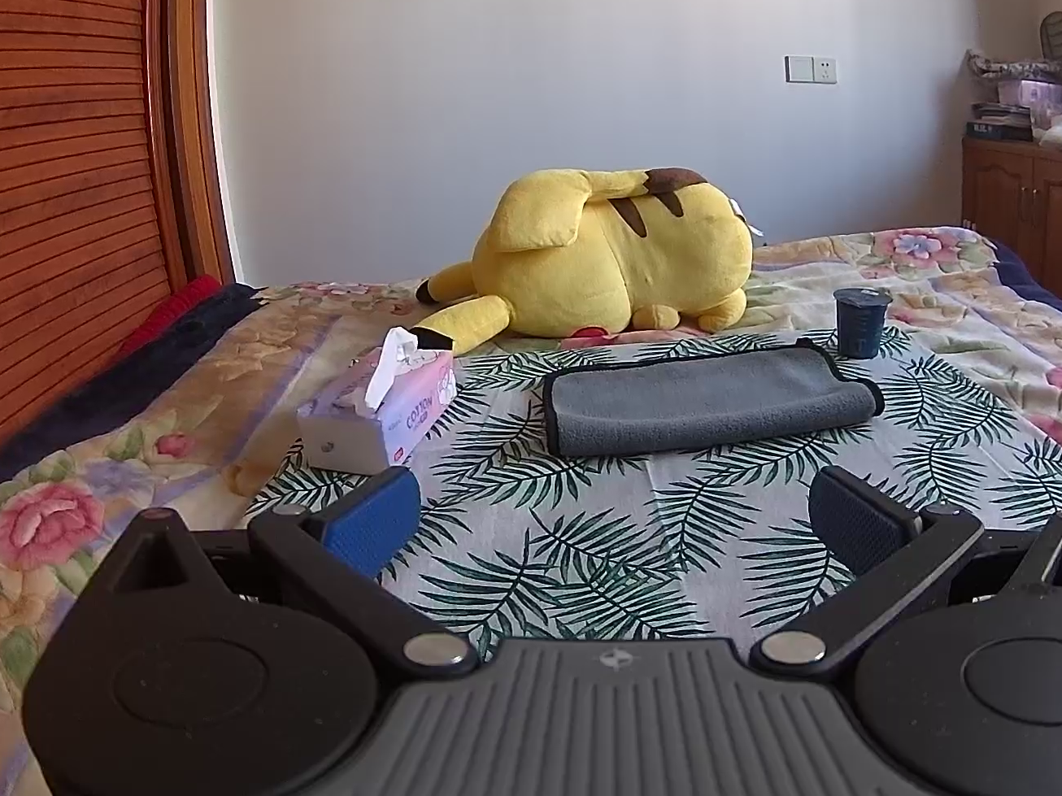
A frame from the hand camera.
the pink tissue box depth	44.6 cm
the dark blue cup distance to camera	62.6 cm
depth of the grey towel	53.3 cm
the yellow plush toy @ (x=614, y=273)–the dark blue cup @ (x=859, y=322) distance	32.2 cm
distant one of the leaf-print cloth, the yellow plush toy	the yellow plush toy
